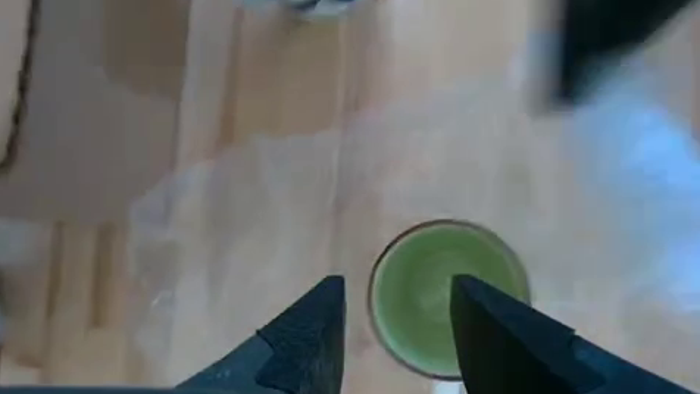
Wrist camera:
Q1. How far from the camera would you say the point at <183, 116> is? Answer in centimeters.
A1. Around 42.1 centimeters

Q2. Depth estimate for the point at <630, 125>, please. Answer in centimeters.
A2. Around 35.2 centimeters

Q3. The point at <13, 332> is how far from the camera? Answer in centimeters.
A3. Around 42.5 centimeters

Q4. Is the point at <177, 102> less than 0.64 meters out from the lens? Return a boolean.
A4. True

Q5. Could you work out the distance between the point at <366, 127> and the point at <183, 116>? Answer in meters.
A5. Around 0.165 meters

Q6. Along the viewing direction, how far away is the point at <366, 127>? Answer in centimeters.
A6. Around 38.8 centimeters

